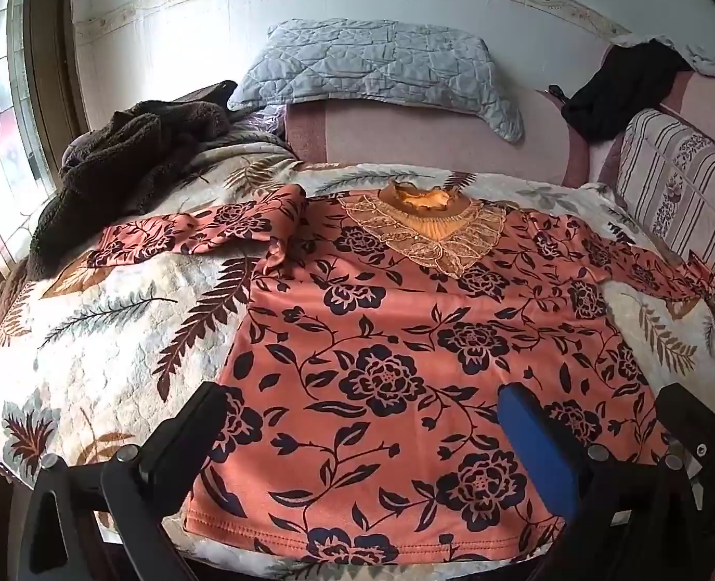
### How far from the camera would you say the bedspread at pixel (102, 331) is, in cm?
30.1cm.

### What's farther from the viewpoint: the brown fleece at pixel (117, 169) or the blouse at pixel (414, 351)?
The brown fleece.

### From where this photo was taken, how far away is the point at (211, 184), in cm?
55.6cm.

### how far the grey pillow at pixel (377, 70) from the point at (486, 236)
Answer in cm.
39.6cm.

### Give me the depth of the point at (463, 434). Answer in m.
0.246m.

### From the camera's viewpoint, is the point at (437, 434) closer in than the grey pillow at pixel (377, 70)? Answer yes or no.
Yes.

